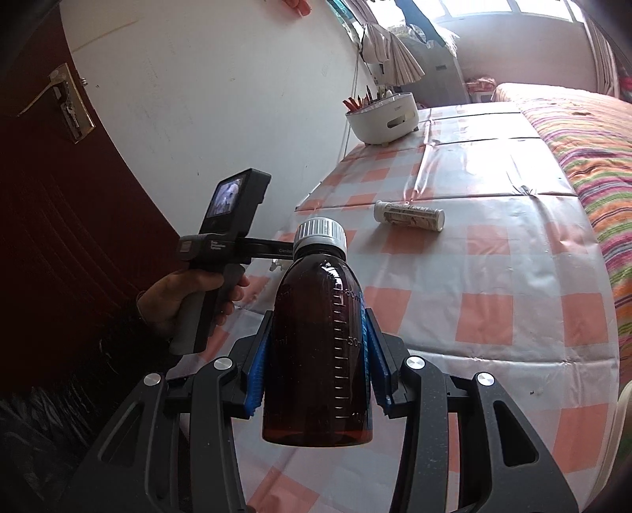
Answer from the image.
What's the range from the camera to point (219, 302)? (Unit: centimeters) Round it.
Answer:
Around 23 cm.
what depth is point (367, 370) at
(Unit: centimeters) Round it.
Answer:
9 cm, roughly.
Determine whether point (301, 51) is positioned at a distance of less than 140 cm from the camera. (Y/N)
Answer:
Y
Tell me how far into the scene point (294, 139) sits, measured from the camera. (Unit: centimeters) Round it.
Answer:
Roughly 80 cm from the viewpoint.
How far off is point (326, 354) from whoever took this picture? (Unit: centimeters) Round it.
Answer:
I'd estimate 8 cm.
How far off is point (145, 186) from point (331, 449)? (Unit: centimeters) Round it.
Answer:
Approximately 61 cm.
